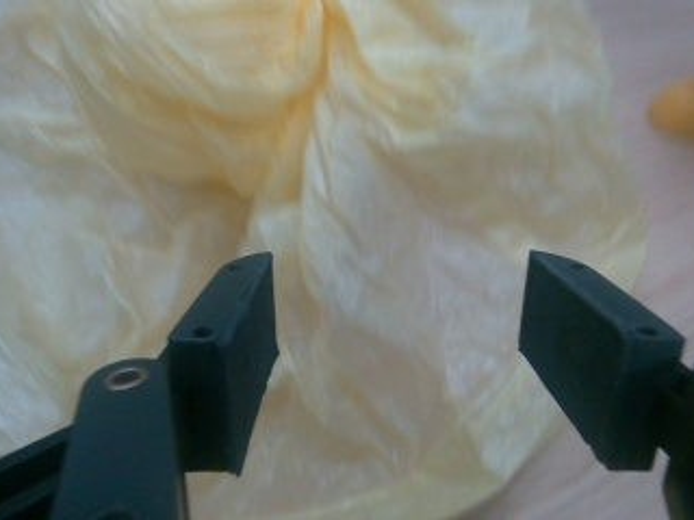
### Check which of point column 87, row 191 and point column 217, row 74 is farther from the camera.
point column 87, row 191

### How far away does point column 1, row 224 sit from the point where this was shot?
approx. 6.4 inches

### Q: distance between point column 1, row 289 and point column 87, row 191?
approx. 1.7 inches

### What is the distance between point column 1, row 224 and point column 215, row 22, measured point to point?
approx. 4.0 inches

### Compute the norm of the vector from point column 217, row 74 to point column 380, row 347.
approx. 3.7 inches

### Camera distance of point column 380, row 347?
approx. 5.8 inches

